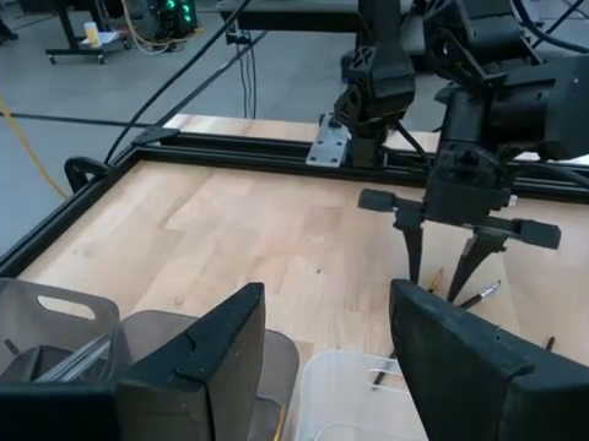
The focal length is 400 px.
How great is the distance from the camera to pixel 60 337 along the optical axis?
353 mm

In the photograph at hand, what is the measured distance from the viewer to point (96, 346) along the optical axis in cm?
32.5

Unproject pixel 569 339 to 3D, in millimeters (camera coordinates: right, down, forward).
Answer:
(250, 109, 361)

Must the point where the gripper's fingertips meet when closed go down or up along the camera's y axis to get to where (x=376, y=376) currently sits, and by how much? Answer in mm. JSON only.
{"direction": "down", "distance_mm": 90}

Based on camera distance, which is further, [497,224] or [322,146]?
[322,146]

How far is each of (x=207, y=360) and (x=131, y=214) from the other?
51.2 cm

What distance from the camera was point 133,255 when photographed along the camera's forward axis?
0.469 m

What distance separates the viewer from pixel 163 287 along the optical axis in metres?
0.427

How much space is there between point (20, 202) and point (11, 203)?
45 mm

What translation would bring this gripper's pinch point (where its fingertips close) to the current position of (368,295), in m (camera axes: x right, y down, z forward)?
(0.068, 0.058, 0.300)

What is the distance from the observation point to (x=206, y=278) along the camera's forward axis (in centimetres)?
43.5

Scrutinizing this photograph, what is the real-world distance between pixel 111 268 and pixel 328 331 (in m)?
0.259

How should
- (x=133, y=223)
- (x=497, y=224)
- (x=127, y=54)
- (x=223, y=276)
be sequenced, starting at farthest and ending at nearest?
(x=127, y=54), (x=133, y=223), (x=223, y=276), (x=497, y=224)

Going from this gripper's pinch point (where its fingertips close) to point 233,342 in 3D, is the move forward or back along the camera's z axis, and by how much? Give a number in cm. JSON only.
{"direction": "back", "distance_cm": 3.9}

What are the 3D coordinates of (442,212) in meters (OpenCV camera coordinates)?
(0.129, -0.007, 0.348)

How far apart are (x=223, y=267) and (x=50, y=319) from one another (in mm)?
174

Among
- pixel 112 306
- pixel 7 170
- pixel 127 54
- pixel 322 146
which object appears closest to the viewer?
pixel 112 306

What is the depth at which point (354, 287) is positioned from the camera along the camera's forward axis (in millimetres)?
419

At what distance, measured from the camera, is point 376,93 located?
0.490 metres

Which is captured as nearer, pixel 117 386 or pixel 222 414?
pixel 117 386

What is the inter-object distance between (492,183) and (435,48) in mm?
138

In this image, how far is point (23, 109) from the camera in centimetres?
322.3

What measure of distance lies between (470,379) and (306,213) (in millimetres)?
457

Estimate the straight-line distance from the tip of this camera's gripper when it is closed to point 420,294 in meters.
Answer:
0.026

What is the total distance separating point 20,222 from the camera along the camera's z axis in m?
2.042

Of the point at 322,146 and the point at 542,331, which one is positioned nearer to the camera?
the point at 542,331

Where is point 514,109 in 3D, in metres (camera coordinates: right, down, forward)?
(0.171, -0.087, 0.311)
